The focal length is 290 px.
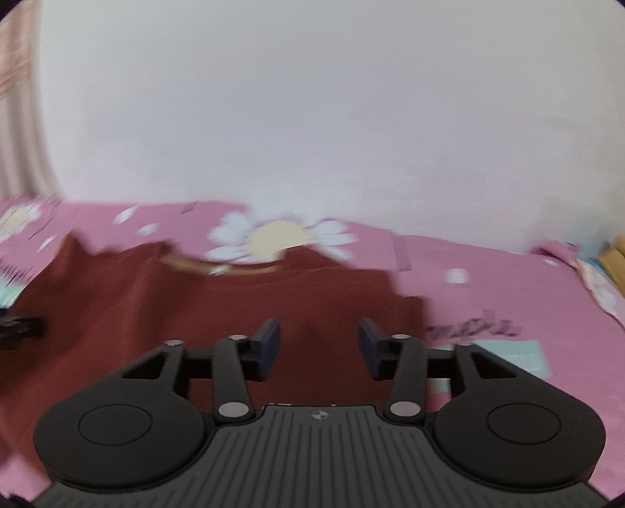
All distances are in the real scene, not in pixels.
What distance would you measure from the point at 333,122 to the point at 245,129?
0.113 meters

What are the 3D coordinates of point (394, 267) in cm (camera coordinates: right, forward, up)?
(8.5, 32.9, -0.9)

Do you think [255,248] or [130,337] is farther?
[255,248]

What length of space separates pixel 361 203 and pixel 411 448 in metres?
0.376

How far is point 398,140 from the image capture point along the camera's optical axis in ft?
1.136

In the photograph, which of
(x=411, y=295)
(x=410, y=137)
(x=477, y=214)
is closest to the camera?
(x=411, y=295)

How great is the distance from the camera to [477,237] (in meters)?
0.420

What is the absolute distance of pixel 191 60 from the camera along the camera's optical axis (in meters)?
0.281

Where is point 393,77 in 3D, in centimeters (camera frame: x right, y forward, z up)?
(8.8, 29.8, 22.0)

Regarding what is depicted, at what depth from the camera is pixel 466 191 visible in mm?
380

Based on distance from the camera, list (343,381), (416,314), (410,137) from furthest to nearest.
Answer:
(410,137) → (416,314) → (343,381)

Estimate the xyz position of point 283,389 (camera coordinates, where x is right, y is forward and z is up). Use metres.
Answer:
(-0.027, 0.192, -0.092)

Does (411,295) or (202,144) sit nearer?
(411,295)

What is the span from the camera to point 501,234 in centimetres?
41.4

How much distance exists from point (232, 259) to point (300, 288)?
0.363 ft

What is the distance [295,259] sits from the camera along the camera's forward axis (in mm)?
294

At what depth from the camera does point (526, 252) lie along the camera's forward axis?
0.431 m

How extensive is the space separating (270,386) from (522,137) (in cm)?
44.3

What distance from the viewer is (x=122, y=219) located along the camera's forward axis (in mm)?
377

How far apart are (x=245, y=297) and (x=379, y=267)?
0.153 meters

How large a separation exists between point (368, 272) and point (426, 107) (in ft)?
0.742

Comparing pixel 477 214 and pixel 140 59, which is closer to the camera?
pixel 140 59

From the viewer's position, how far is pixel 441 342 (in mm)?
242
